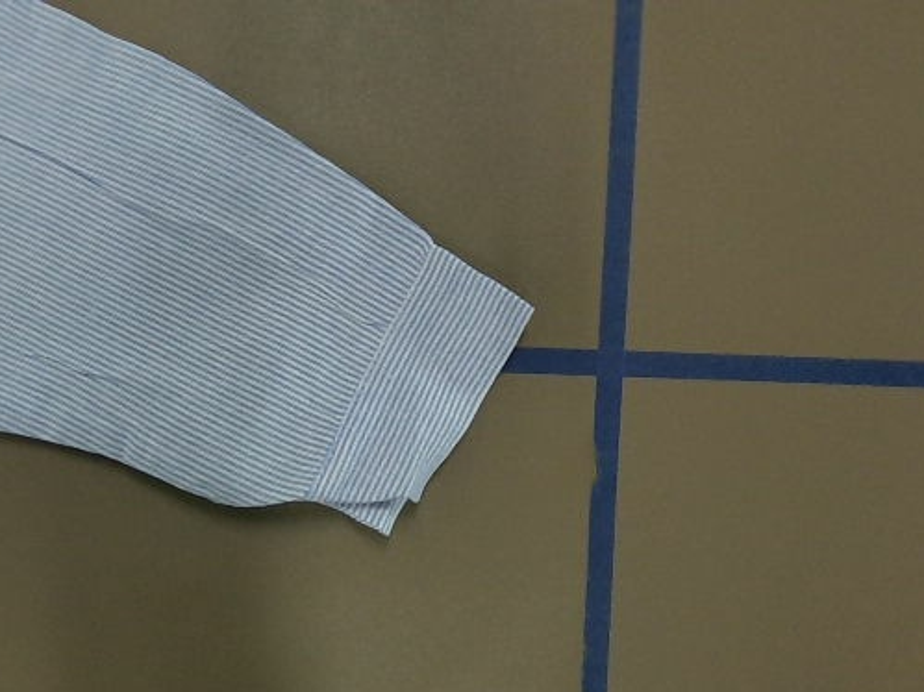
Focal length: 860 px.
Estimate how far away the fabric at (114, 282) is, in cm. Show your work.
True size ≈ 14.6 cm
Edges: (73, 445), (171, 63)
Size in pixels = √((171 − 73)² + (445 − 63)²) = 394 px
Distance = focal length × true size / size in pixels = 860 × 14.6 / 394 = 31.9 cm
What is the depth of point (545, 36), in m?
0.32
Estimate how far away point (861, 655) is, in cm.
33.0
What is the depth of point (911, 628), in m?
0.33
